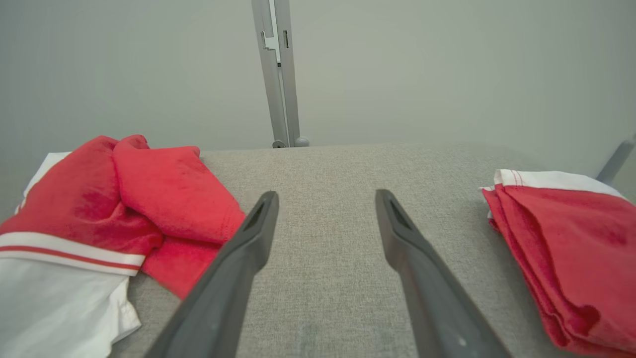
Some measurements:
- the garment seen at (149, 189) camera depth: 21.9cm
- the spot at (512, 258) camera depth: 20.4cm
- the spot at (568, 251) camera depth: 16.0cm
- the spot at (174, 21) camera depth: 51.8cm
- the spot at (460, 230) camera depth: 23.0cm
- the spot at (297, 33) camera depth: 54.3cm
